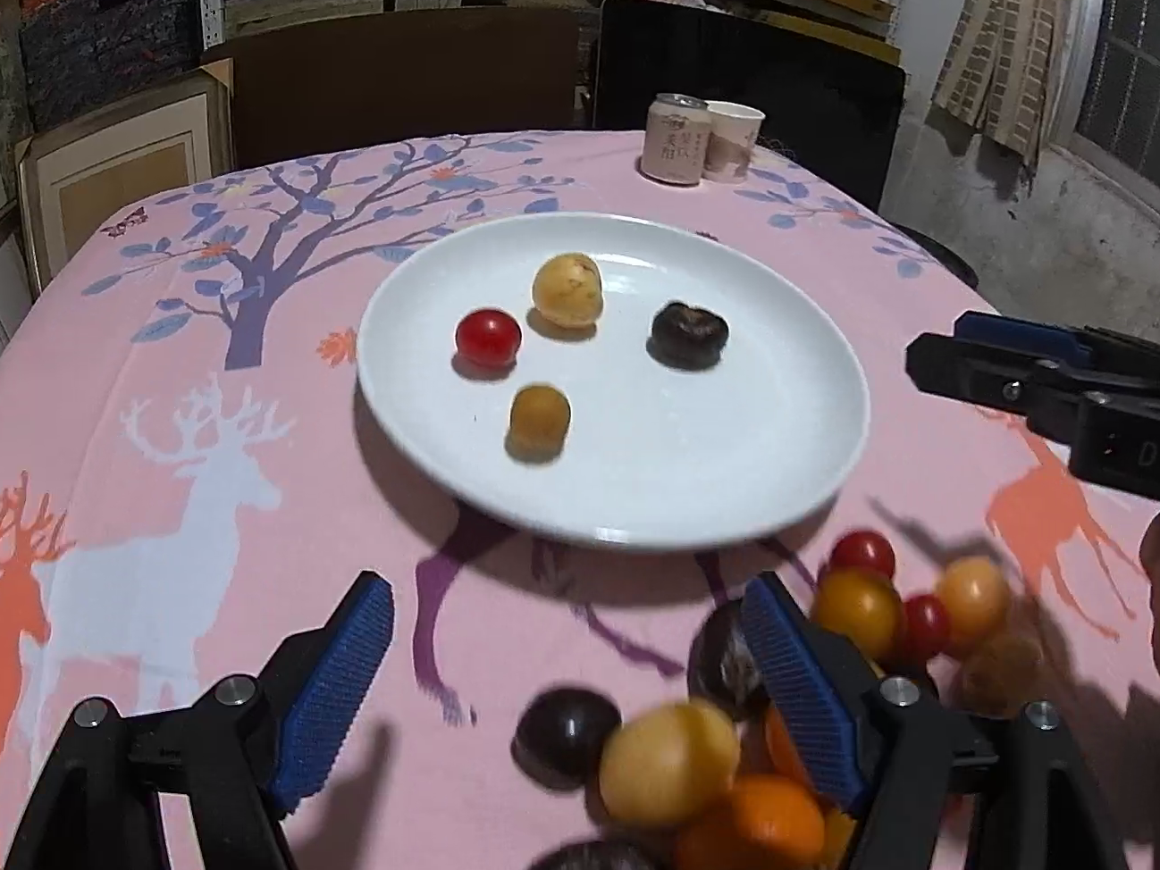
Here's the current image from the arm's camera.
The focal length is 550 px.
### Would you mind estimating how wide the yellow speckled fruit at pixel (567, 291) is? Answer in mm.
37 millimetres

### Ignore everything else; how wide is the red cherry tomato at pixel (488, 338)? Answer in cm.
3.1 centimetres

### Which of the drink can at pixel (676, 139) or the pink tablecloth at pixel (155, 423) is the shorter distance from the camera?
the pink tablecloth

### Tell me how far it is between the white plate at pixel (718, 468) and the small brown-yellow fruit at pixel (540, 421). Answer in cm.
8.4 centimetres

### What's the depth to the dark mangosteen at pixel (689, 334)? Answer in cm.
27.6 centimetres

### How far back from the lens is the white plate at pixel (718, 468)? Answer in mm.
242 millimetres

